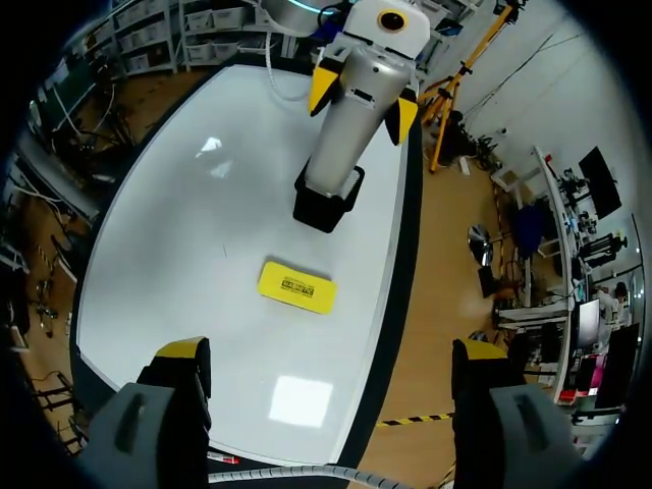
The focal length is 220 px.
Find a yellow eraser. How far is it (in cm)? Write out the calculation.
Location: (300, 289)
Edges: (261, 276), (333, 300)
Span in the image = √((333 - 261)² + (300 - 276)²) = 76 px
Real span ≈ 10.6 cm
Depth = focal length · real span / span in the image = 220 · 10.6 / 76 = 30.7 cm
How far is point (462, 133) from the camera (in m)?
1.497
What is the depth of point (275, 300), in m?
0.293
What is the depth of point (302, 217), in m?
0.342
